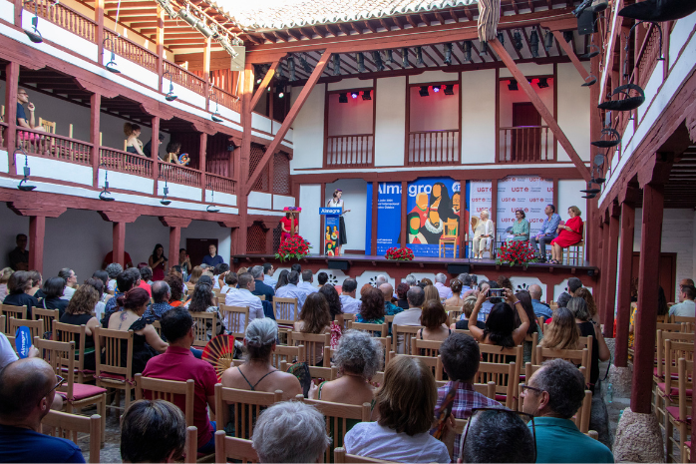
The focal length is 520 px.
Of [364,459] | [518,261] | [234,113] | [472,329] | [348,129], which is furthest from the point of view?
[348,129]

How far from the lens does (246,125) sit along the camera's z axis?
47.6 feet

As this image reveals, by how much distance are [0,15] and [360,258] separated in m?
8.08

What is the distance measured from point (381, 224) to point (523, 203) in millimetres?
4191

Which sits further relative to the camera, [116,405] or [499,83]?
[499,83]

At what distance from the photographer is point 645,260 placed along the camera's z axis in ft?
13.5

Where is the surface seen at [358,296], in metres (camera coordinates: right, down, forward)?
(0.21, 1.32, 10.64)

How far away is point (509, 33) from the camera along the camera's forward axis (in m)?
13.2

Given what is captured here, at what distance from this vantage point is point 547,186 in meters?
14.3

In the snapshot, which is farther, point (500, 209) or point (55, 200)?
point (500, 209)

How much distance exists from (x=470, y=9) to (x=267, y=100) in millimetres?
7133

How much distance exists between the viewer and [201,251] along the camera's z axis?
51.5ft

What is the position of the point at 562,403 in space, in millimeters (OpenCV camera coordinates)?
(844, 674, 2051)

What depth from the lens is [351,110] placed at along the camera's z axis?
1722 centimetres

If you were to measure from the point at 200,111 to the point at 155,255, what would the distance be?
13.1 ft

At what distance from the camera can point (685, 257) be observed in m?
11.5

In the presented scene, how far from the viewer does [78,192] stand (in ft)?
31.1

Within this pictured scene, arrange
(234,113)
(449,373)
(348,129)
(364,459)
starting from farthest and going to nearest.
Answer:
1. (348,129)
2. (234,113)
3. (449,373)
4. (364,459)

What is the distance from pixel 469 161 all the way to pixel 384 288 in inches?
379

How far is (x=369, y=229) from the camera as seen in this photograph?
16.4m

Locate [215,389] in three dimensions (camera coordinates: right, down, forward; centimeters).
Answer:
(-67, 79, 263)

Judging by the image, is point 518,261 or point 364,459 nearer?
point 364,459

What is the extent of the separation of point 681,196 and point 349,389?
8760 mm
